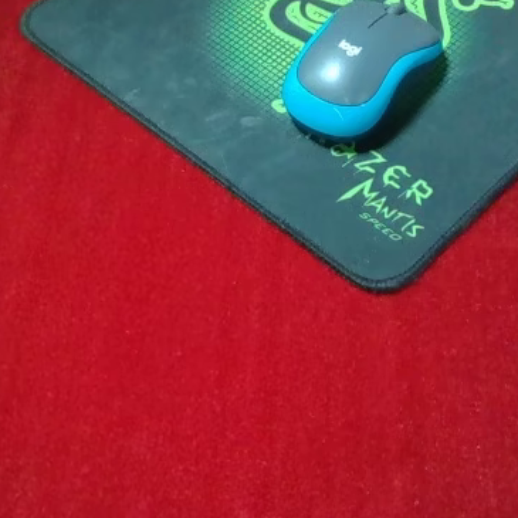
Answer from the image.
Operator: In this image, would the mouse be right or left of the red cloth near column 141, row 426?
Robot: right
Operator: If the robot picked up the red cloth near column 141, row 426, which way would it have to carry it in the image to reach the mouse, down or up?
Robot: up
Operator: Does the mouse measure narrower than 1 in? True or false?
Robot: false
